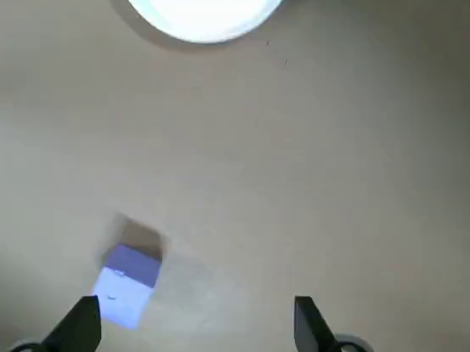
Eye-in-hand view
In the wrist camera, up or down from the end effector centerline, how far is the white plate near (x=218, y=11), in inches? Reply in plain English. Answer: About 8.2 inches up.
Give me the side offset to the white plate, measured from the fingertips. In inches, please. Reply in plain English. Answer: Maybe 0.3 inches to the right.
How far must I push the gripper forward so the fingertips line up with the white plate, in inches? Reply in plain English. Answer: 8.1 inches along the approach axis.
